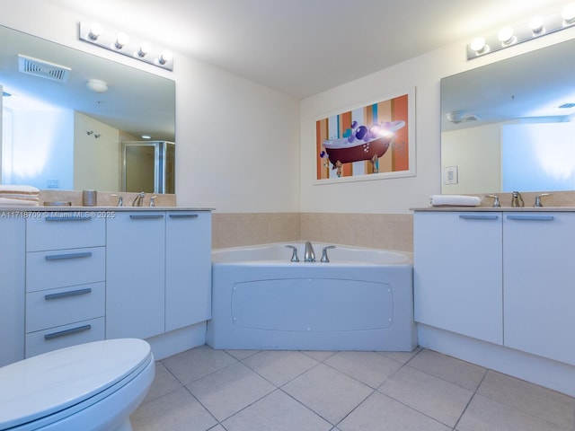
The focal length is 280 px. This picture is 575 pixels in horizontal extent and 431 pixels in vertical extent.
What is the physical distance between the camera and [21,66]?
1.60 metres

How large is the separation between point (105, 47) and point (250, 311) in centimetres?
206

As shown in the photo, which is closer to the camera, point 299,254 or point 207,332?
point 207,332

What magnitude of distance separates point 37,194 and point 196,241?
33.9 inches

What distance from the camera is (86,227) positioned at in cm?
141

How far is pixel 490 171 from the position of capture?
196 cm

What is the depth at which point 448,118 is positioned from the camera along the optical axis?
2.15 meters

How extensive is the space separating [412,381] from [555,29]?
2.28 m

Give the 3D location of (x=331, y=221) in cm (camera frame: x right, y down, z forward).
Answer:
(46, 6, 291)

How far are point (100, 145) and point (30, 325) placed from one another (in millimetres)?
1176

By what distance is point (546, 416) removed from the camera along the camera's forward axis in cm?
124

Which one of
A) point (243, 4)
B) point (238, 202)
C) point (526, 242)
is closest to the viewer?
point (526, 242)

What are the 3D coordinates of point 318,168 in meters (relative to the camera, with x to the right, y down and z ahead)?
(0.34, -0.52, 3.04)

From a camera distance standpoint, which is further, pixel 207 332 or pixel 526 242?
pixel 207 332

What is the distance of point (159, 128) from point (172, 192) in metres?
0.51

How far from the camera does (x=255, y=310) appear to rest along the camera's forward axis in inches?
73.2

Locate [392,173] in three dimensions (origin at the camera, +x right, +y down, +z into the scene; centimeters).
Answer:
(93, -37, 246)

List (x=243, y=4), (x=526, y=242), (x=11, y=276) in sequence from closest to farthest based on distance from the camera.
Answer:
(x=11, y=276), (x=526, y=242), (x=243, y=4)

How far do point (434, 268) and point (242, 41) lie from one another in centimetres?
213

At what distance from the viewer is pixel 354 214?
8.92ft

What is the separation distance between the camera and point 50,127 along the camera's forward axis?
1688 millimetres

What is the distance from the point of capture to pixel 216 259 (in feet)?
7.16

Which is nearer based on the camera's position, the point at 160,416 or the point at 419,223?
the point at 160,416
